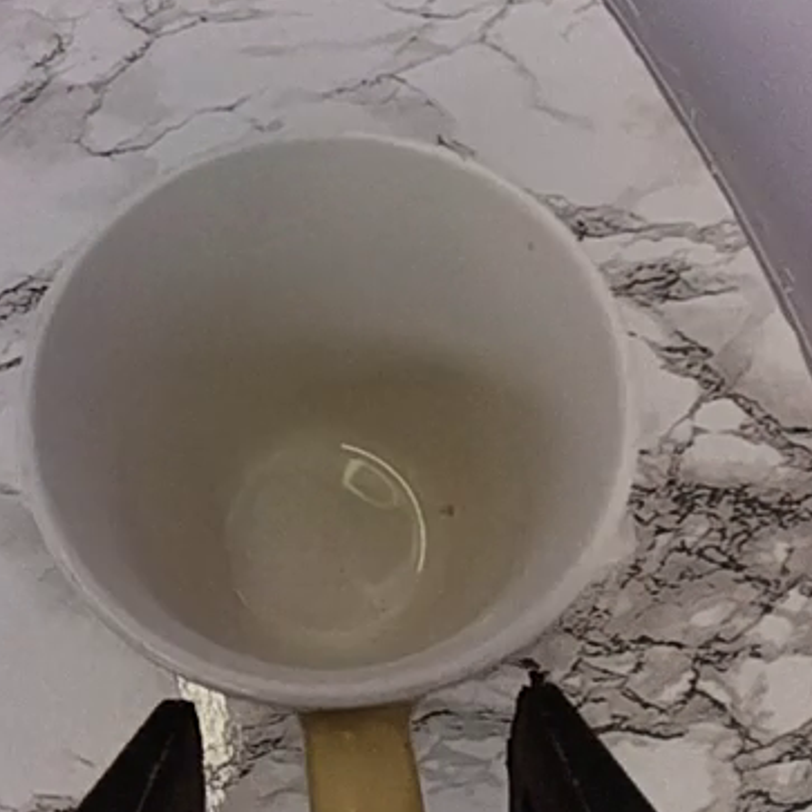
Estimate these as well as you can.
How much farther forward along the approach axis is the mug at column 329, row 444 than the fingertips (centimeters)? approximately 9.1 centimeters
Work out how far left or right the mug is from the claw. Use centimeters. left: 0.3 centimeters
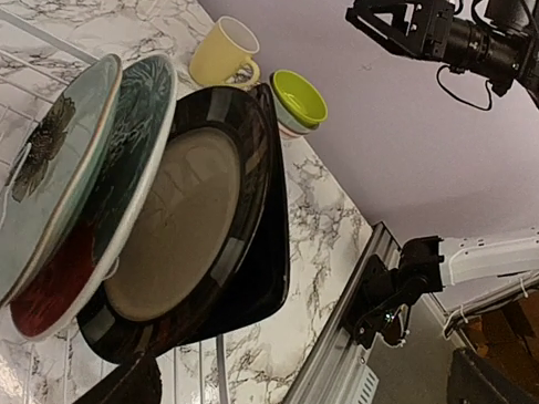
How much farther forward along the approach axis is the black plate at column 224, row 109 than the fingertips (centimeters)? approximately 20.9 centimeters
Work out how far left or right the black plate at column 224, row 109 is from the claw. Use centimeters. left: 5.8 centimeters
